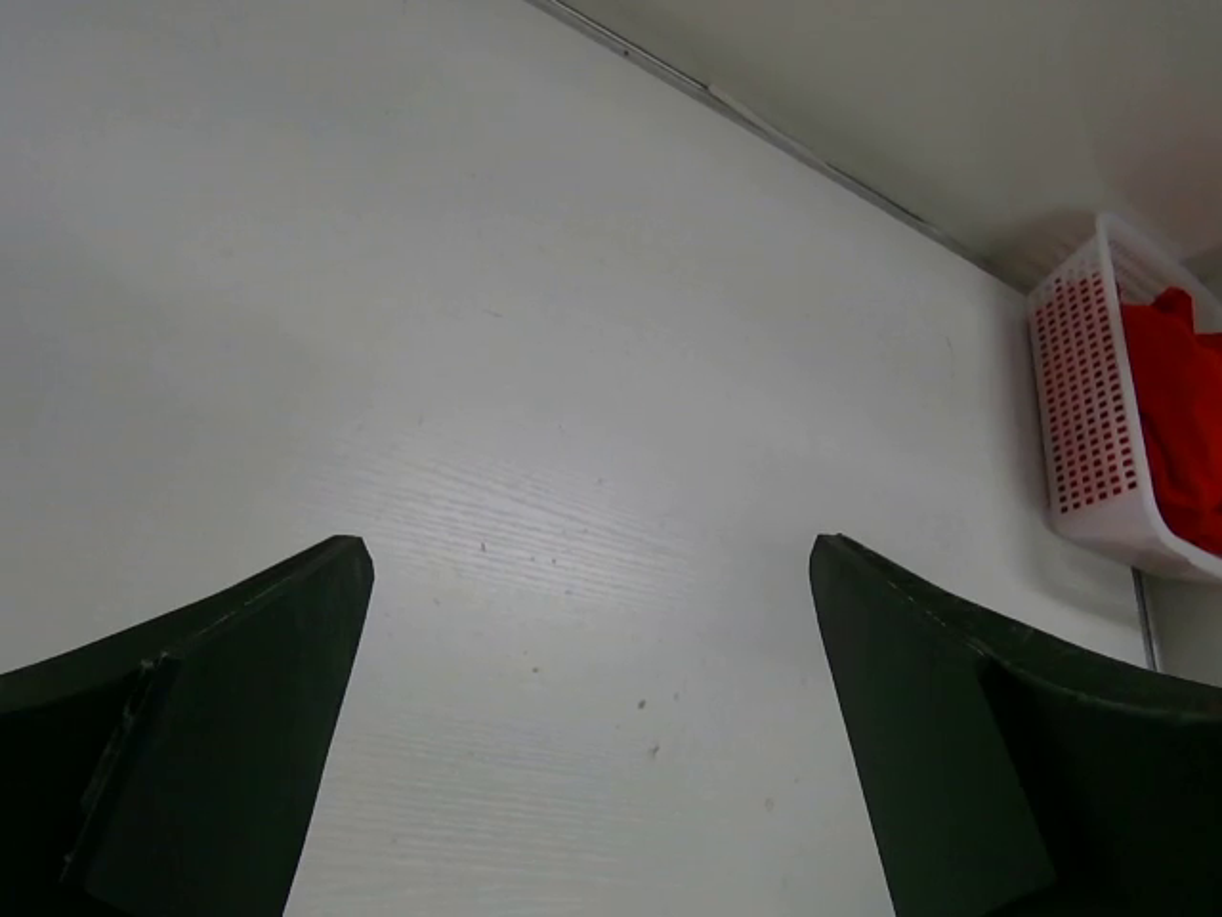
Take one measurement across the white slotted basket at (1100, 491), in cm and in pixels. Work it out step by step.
Actual span: about 33.4 cm
Edge pixels: (1125, 224), (1125, 562)
Span in the image = 562 - 224 = 338 px
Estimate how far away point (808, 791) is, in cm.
47.7
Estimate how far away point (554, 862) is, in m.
0.39
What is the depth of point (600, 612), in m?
0.44
